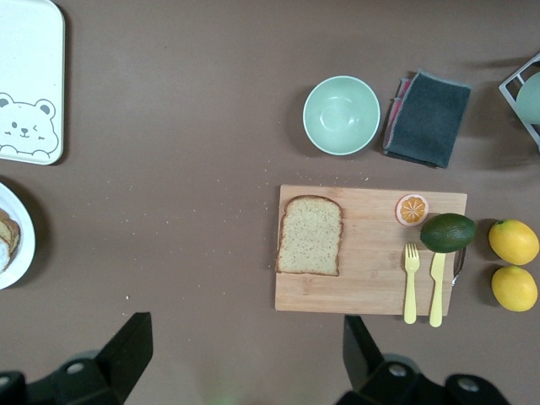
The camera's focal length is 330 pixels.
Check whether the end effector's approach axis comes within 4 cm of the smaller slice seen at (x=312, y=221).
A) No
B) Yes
A)
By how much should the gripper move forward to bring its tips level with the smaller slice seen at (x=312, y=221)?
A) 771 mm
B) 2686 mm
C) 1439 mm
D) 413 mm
D)
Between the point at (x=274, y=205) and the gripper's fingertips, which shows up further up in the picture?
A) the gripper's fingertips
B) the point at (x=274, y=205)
B)
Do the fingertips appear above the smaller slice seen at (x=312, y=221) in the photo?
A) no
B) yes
A)
